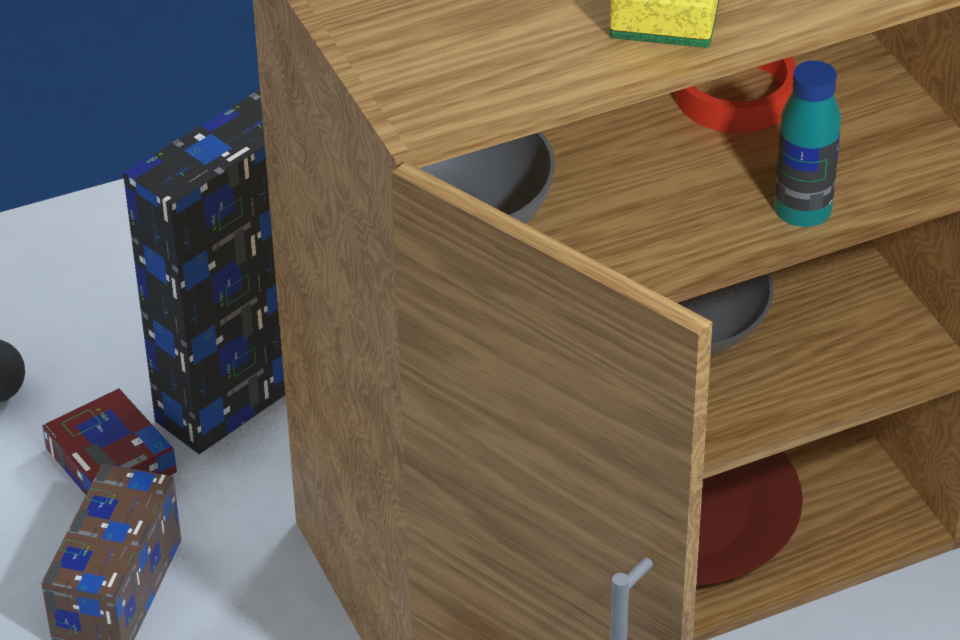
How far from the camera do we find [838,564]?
230.0 centimetres

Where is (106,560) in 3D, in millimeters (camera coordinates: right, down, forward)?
(-295, 190, 2223)

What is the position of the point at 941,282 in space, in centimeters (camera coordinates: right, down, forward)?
(36.1, -2.9, 220.2)

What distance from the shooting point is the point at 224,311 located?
7.681 feet

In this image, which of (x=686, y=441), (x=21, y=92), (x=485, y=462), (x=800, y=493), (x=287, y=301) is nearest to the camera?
(x=686, y=441)

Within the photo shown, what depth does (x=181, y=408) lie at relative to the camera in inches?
94.21

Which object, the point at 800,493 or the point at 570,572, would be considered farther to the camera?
the point at 800,493

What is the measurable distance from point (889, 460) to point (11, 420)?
75.9cm

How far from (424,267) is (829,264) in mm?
570

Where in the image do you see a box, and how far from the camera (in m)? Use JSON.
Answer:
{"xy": [113, 556], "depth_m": 2.226}

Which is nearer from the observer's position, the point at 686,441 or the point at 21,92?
the point at 686,441

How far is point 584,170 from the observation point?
6.789ft

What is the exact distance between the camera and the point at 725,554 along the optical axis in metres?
2.299

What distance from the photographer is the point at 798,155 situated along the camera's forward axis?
77.86 inches

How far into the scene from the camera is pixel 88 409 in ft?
7.920

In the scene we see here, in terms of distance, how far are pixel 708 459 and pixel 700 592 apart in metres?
0.197

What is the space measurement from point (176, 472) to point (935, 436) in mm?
640

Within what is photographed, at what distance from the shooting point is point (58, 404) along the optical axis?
8.078 feet
